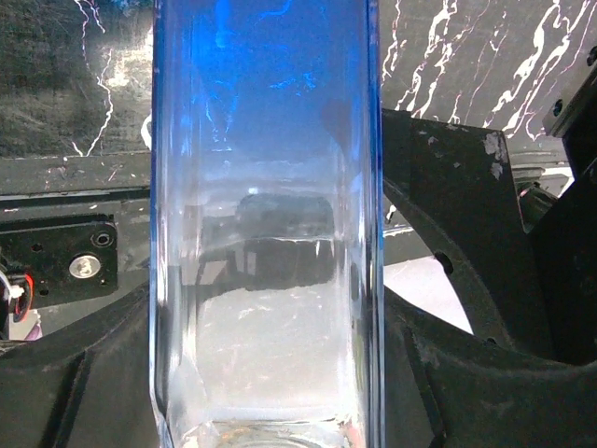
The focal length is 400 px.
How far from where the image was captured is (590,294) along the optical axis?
10.9cm

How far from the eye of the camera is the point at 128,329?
88 millimetres

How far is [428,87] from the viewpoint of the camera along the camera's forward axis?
351 millimetres

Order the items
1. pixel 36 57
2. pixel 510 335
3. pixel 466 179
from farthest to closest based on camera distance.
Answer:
1. pixel 36 57
2. pixel 466 179
3. pixel 510 335

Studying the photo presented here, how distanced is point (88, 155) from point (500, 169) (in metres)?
0.220

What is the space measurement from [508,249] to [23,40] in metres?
0.232

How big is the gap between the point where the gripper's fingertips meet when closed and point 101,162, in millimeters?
158

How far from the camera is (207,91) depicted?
0.097 meters

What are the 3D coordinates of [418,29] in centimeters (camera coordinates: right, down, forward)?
(9.0, -14.7, 31.0)

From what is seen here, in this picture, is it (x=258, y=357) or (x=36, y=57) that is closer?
(x=258, y=357)

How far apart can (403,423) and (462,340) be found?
2.4cm

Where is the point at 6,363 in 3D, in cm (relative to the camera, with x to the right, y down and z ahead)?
(-4.2, 2.0, 5.5)

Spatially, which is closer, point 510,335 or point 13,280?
point 510,335

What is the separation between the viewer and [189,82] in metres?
0.097

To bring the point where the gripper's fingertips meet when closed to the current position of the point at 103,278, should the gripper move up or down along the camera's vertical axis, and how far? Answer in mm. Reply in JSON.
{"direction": "down", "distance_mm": 22}

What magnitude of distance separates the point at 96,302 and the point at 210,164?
0.258m

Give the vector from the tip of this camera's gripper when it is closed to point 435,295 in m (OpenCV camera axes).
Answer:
(0.215, 0.088, 0.466)

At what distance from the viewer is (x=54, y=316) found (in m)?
0.293

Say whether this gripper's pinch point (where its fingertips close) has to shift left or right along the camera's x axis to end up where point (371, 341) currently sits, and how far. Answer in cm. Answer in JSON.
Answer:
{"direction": "right", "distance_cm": 2.9}

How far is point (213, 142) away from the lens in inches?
3.79

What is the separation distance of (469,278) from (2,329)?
235 mm

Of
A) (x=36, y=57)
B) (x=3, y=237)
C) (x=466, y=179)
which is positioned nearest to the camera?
(x=466, y=179)

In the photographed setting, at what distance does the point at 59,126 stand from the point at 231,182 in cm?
17.7

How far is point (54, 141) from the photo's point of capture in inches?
8.76

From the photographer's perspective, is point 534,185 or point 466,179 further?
point 534,185

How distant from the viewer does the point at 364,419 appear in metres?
0.097

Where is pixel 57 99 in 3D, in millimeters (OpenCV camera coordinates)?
(-132, -68, 211)
